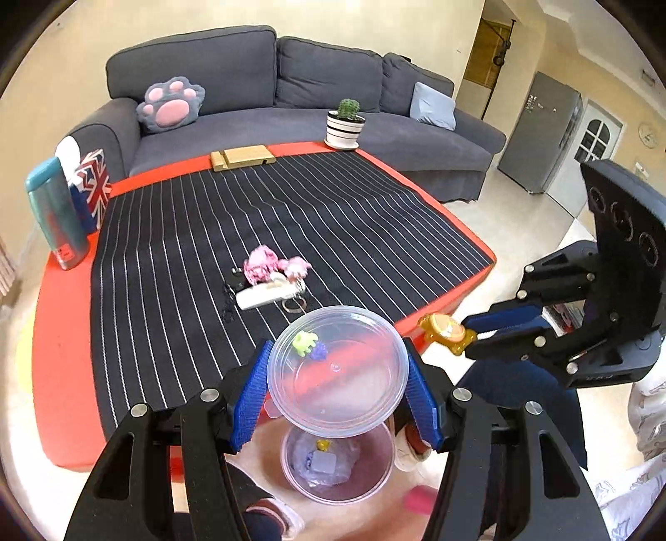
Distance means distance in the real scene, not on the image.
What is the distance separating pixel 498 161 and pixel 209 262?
3800 mm

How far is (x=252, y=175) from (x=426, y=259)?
338 millimetres

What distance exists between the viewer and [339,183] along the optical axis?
0.461 meters

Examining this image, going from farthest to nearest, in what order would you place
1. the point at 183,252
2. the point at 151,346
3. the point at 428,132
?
the point at 428,132
the point at 183,252
the point at 151,346

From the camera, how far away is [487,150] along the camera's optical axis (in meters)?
1.434

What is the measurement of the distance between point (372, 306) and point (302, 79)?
123.9 cm

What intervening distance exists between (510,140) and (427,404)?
381.8cm

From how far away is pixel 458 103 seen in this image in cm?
268.6

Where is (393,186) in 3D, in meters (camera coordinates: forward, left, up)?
(0.496, -0.119, 0.197)

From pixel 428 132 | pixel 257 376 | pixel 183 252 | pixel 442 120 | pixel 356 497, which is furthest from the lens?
pixel 442 120

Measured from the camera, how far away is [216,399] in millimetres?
71

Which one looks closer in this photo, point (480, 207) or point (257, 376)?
point (257, 376)

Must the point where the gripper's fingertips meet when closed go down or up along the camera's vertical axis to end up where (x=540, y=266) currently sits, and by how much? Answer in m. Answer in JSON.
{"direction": "up", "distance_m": 0.046}

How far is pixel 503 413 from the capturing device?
0.068m

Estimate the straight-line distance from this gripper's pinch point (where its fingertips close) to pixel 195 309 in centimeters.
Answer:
17.8

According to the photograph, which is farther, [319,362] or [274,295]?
[274,295]

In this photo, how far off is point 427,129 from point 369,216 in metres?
1.185

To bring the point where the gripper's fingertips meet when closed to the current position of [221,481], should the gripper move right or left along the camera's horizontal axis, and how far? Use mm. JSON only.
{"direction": "left", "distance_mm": 27}

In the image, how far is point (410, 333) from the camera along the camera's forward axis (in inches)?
10.67

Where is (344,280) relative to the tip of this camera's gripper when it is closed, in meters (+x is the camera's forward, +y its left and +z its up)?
(0.169, -0.010, 0.037)

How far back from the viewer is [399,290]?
30.4 cm

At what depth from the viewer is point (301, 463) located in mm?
486

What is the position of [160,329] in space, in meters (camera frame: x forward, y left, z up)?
(0.211, 0.175, -0.048)

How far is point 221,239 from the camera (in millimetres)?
304

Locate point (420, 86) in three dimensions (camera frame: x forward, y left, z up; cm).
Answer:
(118.9, -52.7, 122.0)

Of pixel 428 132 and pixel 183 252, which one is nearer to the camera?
pixel 183 252

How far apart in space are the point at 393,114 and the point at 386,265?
1.431 meters
